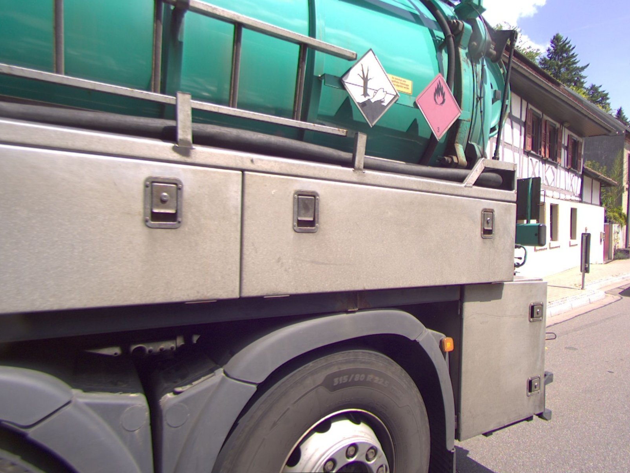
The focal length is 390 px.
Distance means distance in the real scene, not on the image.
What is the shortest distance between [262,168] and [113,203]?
1.73 feet

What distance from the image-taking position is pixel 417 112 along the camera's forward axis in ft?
6.41

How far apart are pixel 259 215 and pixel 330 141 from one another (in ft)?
2.84

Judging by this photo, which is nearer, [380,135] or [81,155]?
[81,155]

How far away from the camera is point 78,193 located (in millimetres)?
1193

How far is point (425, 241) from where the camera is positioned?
5.12 ft

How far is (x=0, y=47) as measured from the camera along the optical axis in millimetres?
1262

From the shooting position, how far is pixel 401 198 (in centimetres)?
165

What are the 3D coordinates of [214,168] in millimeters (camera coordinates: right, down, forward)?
(-362, -236, 1420)

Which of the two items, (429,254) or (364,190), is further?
(429,254)

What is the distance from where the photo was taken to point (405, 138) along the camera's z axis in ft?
6.92

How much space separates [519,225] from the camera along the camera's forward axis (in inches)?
81.5

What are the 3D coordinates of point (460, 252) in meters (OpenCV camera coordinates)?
(0.64, 0.07, 1.68)

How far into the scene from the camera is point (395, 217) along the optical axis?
164 cm

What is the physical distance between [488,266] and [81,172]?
1.73 meters

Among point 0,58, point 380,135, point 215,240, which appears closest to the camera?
point 0,58

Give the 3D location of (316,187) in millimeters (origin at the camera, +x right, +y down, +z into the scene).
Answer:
(8, -157, 1283)

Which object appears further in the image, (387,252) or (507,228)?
(507,228)

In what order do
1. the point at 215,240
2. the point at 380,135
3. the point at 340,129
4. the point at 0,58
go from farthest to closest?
the point at 380,135 → the point at 340,129 → the point at 215,240 → the point at 0,58

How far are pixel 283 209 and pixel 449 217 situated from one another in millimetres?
701

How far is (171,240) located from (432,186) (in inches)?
39.9

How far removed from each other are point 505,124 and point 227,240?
6.40 ft

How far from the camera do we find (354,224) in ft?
4.39
